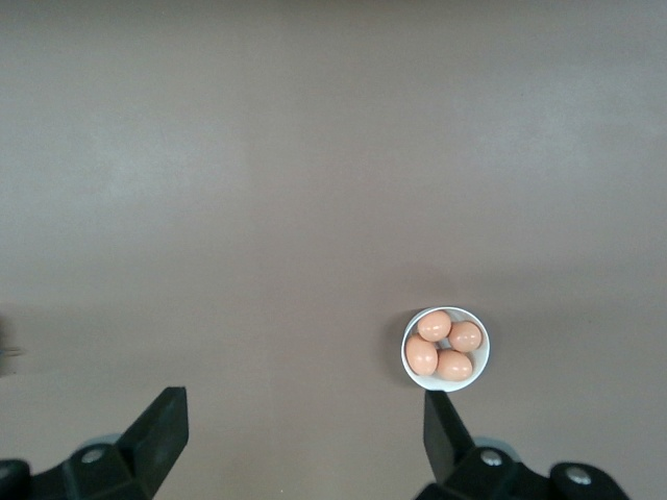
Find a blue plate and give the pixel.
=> Can't see any blue plate.
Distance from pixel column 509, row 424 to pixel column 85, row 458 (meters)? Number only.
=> 0.617
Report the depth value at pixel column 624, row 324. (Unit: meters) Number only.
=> 0.576
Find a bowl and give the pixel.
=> column 447, row 349
